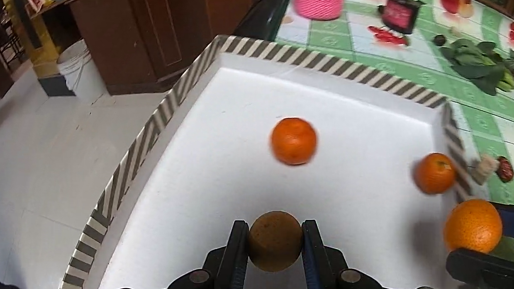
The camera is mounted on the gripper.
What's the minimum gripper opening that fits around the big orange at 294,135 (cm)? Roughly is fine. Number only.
3
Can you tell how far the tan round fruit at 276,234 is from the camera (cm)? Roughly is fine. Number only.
11
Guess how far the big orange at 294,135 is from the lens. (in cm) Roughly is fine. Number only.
16
